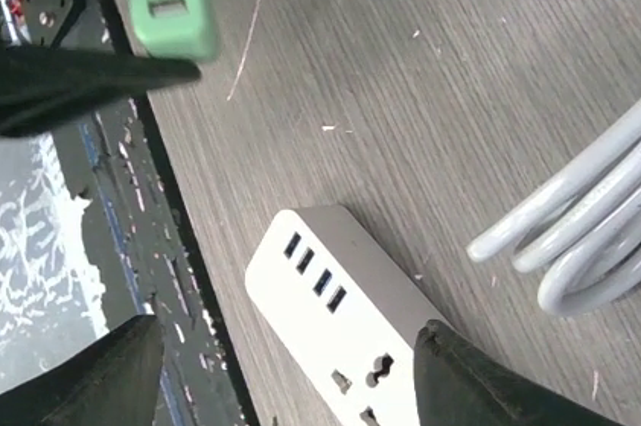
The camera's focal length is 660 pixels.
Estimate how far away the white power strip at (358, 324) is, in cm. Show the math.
True size ≈ 5.8 cm
Opposite edges: (300, 367), (414, 284)
Size in pixels = √((414 - 300)² + (367 - 284)²) = 141 px
Distance = focal length · true size / size in pixels = 660 · 5.8 / 141 = 27.1 cm
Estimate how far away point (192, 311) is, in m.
0.38
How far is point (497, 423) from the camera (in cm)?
8.7
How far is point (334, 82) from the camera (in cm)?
28.7
